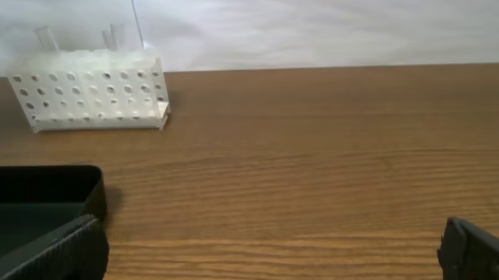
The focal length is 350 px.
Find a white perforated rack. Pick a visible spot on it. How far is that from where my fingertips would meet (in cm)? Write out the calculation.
Where the fingertips would meet: pixel (275, 234), depth ≈ 9.8 cm
White perforated rack: pixel (85, 90), depth ≈ 43.6 cm
Ahead = object depth - fingertip depth = 43.6 - 9.8 = 33.8 cm
Right of the fingertips ≈ -24.0 cm
Down from the fingertips ≈ -8.3 cm
Distance = sqrt(ahead^2 + right^2 + down^2) = sqrt(33.8^2 + (-24.0)^2 + (-8.3)^2) = 42.3 cm
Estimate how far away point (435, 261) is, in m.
0.28
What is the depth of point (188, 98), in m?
0.53
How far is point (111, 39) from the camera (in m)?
0.58
